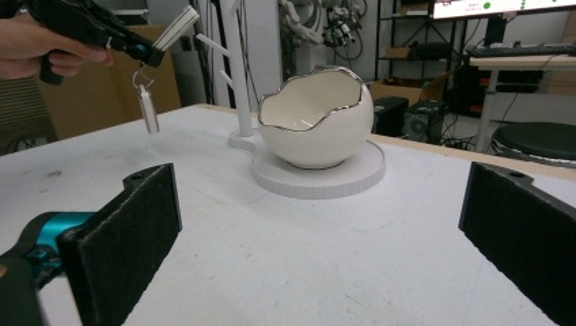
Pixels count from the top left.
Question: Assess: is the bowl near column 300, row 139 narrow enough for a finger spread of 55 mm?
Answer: No.

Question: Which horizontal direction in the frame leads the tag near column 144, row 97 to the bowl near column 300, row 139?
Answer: Right.

